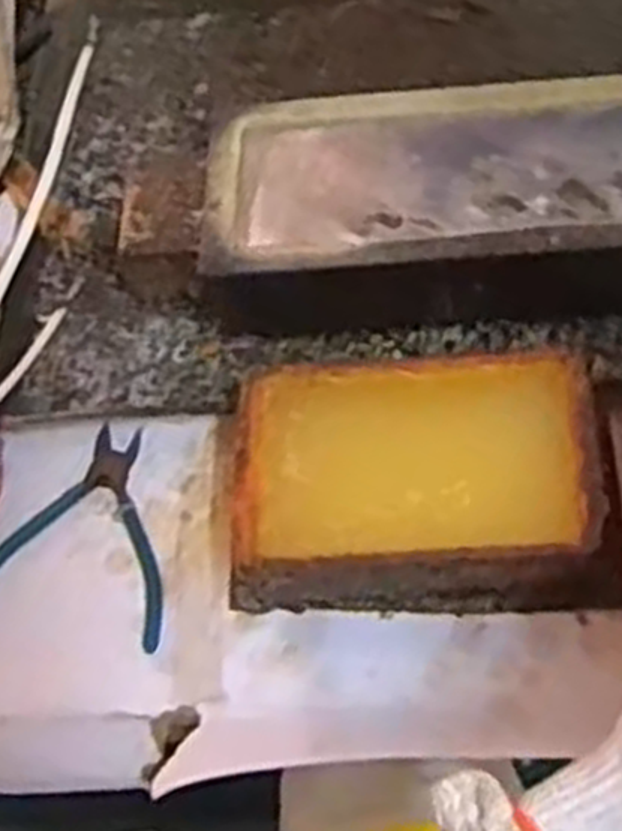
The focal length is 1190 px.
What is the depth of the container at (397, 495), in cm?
68.8
